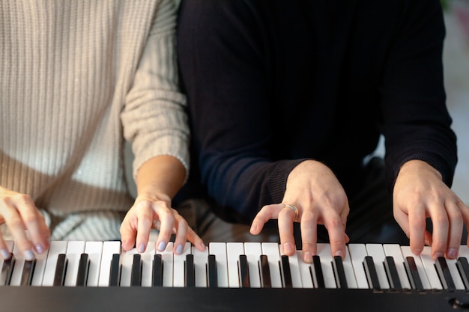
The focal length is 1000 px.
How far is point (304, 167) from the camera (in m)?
1.517
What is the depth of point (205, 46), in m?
1.670
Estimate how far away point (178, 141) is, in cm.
167.3
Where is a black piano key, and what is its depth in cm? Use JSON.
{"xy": [413, 274], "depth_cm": 133.9}
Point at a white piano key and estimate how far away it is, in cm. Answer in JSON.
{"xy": [398, 263], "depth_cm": 135.9}
